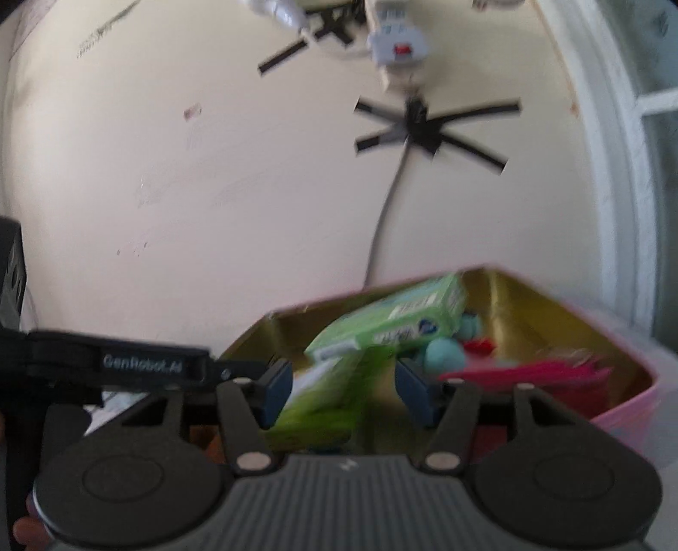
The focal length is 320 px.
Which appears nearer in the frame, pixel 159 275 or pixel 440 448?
pixel 440 448

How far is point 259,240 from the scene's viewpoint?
41.0 cm

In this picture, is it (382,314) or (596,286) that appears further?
(596,286)

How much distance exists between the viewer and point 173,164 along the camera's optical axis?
40.0 centimetres

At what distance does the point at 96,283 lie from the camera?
1.539 feet

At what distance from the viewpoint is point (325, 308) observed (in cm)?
38.1

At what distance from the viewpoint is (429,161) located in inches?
14.13

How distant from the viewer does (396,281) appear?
15.64 inches

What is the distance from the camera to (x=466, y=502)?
41 millimetres

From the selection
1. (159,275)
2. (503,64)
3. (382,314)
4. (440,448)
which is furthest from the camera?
(159,275)

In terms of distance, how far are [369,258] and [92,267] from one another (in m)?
0.499

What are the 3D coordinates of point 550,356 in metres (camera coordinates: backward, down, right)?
(-0.225, 0.067, 0.183)

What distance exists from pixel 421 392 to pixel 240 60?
0.455 meters

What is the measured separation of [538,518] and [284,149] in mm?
411

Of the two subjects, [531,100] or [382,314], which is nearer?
[382,314]

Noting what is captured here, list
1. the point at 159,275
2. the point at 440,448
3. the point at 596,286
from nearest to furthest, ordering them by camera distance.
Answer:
the point at 440,448 → the point at 596,286 → the point at 159,275

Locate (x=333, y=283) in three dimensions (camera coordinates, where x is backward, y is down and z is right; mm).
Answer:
(-410, 10, -7)

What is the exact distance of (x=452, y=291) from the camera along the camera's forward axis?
0.210 meters

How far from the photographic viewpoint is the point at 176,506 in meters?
0.038

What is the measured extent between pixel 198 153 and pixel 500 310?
0.443 meters

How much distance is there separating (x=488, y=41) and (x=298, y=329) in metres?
0.463

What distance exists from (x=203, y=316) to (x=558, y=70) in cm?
63.5

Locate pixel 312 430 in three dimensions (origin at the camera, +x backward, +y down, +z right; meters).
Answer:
(-0.145, 0.076, -0.013)
